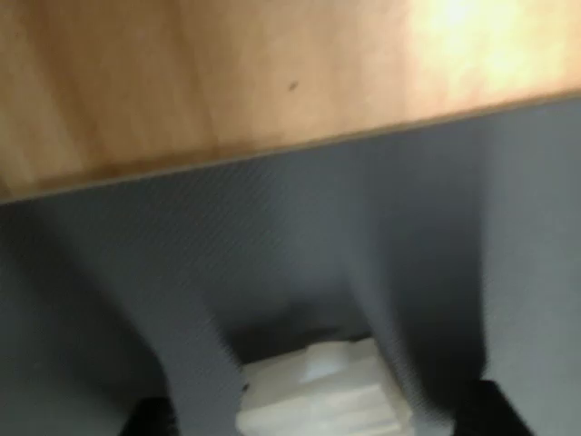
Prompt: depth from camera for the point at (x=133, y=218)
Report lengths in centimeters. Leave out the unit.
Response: 8.4

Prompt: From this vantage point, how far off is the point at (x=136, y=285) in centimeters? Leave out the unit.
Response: 9.2

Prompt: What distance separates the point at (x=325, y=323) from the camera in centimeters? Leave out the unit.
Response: 9.7

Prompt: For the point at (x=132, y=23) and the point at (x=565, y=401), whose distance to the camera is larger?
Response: point at (x=565, y=401)

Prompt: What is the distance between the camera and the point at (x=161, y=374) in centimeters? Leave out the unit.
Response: 10.6

